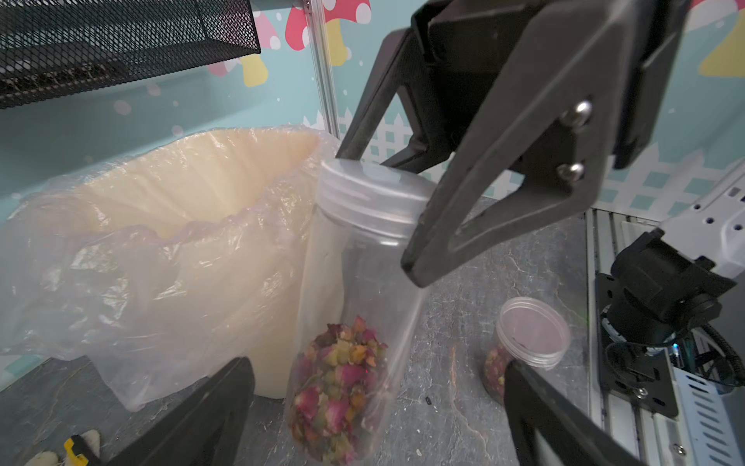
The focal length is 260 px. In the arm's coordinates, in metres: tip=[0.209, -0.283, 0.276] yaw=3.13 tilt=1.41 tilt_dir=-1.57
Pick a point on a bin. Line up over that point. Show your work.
Bin: pixel (161, 189)
Spot straight below the gripper: (382, 406)
Offset right in the picture ≈ -0.250 m
Offset up in the picture ≈ 0.217 m
Picture right, in the arm's axes = (cos(yaw), sin(yaw)) = (cos(3.13), sin(3.13)) = (-1.000, 0.012)
Picture up, in the arm's axes = (-sin(yaw), cos(yaw)) = (-0.012, -1.000)
Move = offset right × picture right + offset up × picture up = -0.250 × (-1.000, 0.012) + 0.217 × (-0.012, -1.000) = (0.247, -0.220) m
Target = tip + move = (0.209, -0.283) + (0.247, -0.220) = (0.456, -0.503) m
Length of the move = √(0.247² + (-0.220)²) = 0.331 m
Lined up before the move (within 0.02 m)? 0.331 ≥ 0.02, so no
